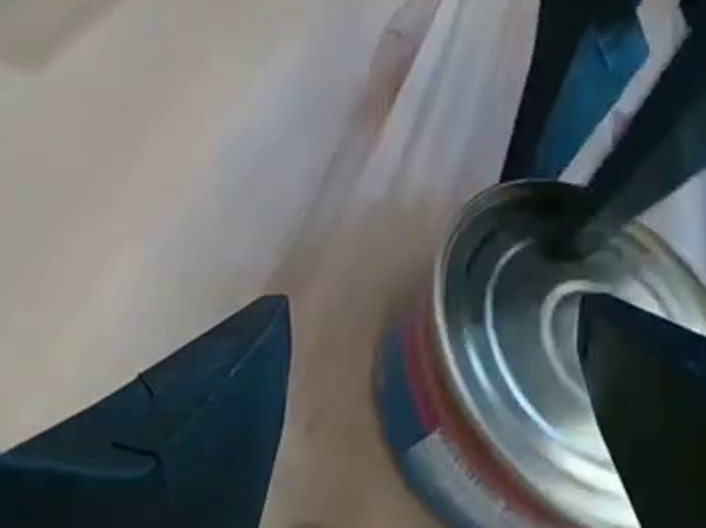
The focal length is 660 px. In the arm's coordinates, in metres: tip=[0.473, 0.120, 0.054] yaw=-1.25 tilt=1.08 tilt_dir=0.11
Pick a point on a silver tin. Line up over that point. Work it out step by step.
Silver tin: at (511, 291)
Going straight down, the gripper lands at: (332, 441)
Gap right in the image ≈ 0.033 m
Gap up in the image ≈ 0.029 m
Image right, in the arm's axes = (cos(yaw), sin(yaw)) = (cos(-1.25), sin(-1.25)) = (0.315, -0.949)
Image up, in the arm's axes = (-sin(yaw), cos(yaw)) = (0.949, 0.315)
Move = gap right × image right + gap up × image up = 0.033 × (0.315, -0.949) + 0.029 × (0.949, 0.315) = (0.038, -0.022) m
New position = tip + move = (0.473, 0.120) + (0.038, -0.022) = (0.511, 0.098) m
Distance to move = √(0.038² + (-0.022)²) = 0.044 m
Lined up before the move (within 0.02 m)? 0.044 ≥ 0.02, so no
